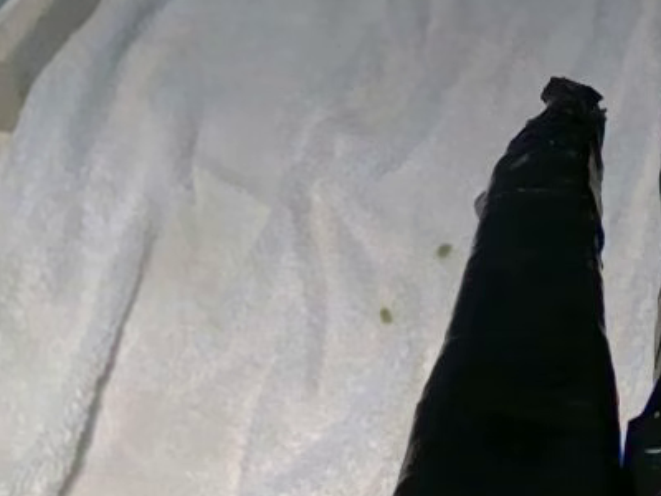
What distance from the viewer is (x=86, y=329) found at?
16.27 inches

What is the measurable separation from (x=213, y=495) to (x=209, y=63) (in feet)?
0.726

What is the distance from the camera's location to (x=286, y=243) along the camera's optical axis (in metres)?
0.434

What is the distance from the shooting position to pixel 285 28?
53.0cm

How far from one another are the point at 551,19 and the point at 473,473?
1.546ft

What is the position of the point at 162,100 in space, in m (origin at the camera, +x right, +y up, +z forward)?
(-0.072, 0.065, 0.491)

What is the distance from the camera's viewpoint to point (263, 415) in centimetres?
38.3

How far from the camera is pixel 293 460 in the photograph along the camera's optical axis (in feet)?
1.211

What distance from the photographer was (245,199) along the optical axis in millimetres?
453

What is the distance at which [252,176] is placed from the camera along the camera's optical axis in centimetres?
46.1

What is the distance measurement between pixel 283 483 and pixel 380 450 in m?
0.033

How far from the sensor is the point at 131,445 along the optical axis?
1.252ft

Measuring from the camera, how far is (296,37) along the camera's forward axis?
526mm

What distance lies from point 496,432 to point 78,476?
310mm

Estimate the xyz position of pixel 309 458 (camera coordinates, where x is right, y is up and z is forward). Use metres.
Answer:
(-0.006, -0.070, 0.369)

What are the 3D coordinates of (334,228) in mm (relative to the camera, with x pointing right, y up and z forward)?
(2, 7, 438)

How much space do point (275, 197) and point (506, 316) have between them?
1.163ft
